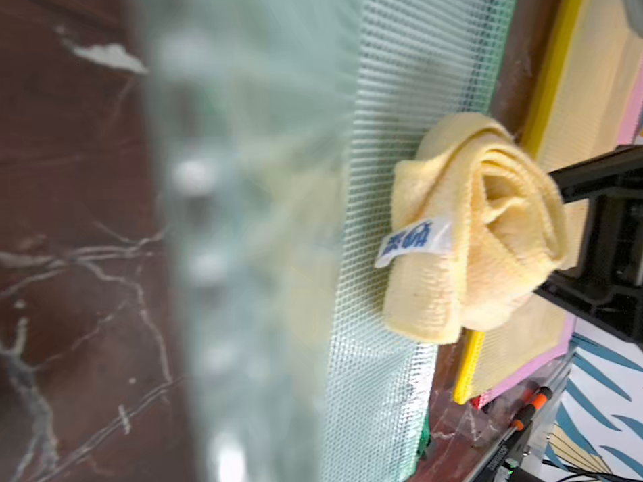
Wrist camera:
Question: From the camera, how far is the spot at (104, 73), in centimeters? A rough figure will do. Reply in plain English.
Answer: Measured from the camera, the spot at (104, 73) is 9 centimeters away.

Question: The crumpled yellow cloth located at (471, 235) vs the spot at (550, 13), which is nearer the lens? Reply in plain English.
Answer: In the depth comparison of the crumpled yellow cloth located at (471, 235) and the spot at (550, 13), the closer one is the crumpled yellow cloth located at (471, 235).

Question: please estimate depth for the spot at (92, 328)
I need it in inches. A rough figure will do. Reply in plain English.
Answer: The camera sees the spot at (92, 328) at a depth of 4 inches.

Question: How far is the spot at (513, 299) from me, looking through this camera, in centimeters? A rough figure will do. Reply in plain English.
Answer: Measured from the camera, the spot at (513, 299) is 17 centimeters away.

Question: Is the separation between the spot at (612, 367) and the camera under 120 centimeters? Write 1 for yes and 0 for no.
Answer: 1

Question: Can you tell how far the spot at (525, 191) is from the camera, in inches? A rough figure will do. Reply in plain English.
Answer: Looking through the camera, the spot at (525, 191) is about 6 inches away.

